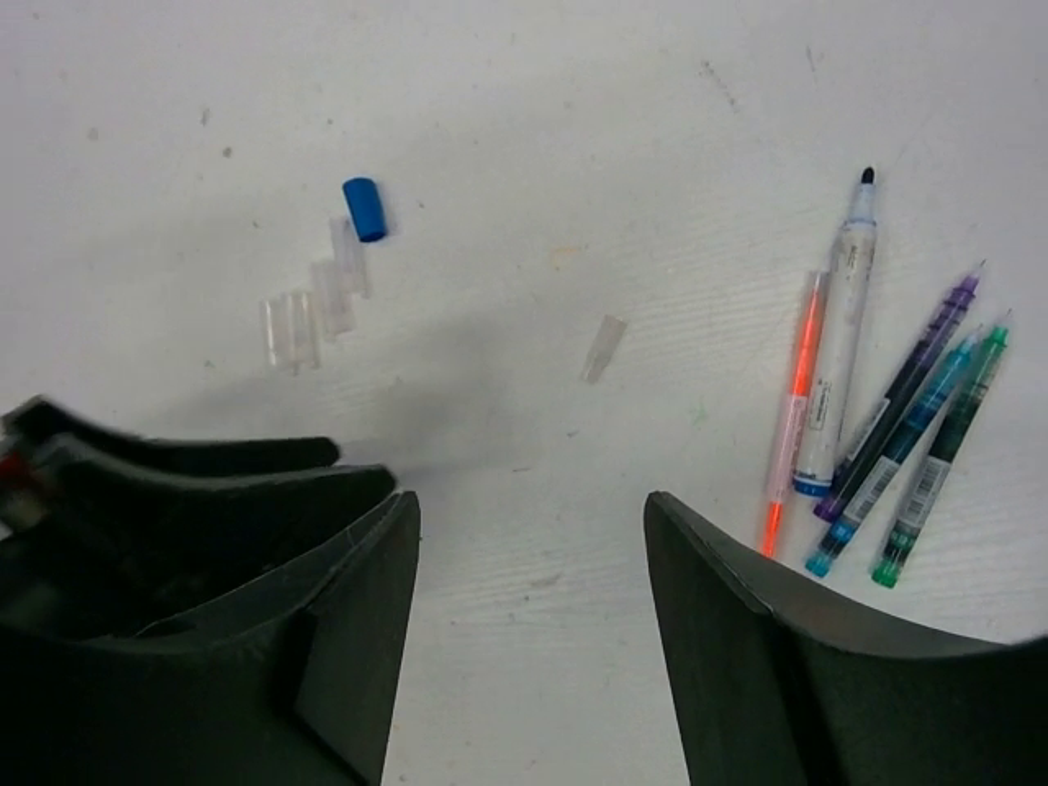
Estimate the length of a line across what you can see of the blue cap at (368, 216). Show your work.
Physical span ≈ 3.3 cm
Opposite edges: (356, 179), (376, 240)
Apparent span = √((376 − 356)² + (240 − 179)²) = 64 px
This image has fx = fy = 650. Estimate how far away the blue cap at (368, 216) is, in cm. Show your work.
Distance from the camera = focal length × physical span ÷ apparent span = 650 × 3.3 ÷ 64 = 33.5 cm
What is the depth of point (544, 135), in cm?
31.2
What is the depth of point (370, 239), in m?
0.340
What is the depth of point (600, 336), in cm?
31.0
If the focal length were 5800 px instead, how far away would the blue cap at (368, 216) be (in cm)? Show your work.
Distance from the camera = focal length × physical span ÷ apparent span = 5800 × 3.3 ÷ 64 = 299.1 cm
